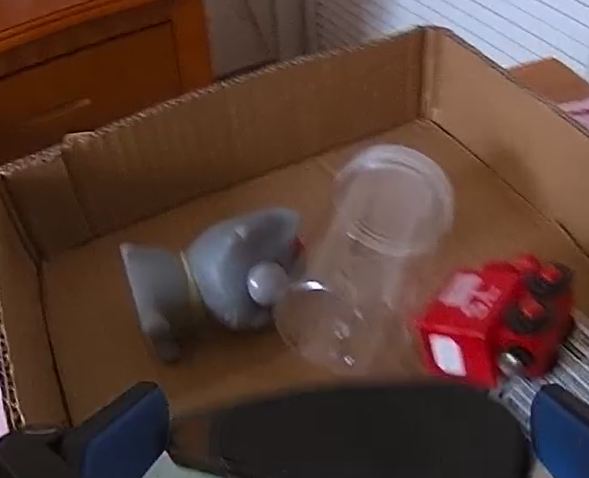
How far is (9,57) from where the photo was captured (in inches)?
28.52

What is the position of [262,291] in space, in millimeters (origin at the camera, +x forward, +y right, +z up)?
(245, -12, -20)

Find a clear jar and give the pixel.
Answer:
(376,239)

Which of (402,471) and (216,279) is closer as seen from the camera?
(402,471)

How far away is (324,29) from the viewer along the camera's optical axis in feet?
4.229

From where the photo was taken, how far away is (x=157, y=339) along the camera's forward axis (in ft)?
0.859

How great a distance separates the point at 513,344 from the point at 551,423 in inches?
3.53

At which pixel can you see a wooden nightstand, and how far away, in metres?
[38, 40], 0.732 metres

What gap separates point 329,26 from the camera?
4.177 ft

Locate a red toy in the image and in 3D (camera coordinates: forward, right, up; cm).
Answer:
[497,321], at (22.0, 7.2, -2.9)

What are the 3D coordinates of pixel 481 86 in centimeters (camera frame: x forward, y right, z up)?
(32.1, 9.6, 8.0)

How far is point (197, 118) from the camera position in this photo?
31.5 centimetres

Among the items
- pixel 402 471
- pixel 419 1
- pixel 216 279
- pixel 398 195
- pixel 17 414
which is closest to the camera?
pixel 402 471

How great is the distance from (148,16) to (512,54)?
1.589 feet

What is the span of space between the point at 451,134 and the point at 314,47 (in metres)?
1.064

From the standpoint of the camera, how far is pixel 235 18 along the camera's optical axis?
4.240 feet

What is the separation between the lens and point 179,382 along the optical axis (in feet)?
0.862

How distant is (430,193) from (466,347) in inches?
3.11

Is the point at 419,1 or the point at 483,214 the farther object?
the point at 419,1

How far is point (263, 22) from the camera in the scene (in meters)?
1.329

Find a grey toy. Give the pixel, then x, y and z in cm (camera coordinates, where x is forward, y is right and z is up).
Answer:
(229, 278), at (24.6, -2.5, -1.5)

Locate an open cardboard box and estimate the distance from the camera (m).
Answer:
(445,66), 0.344 m
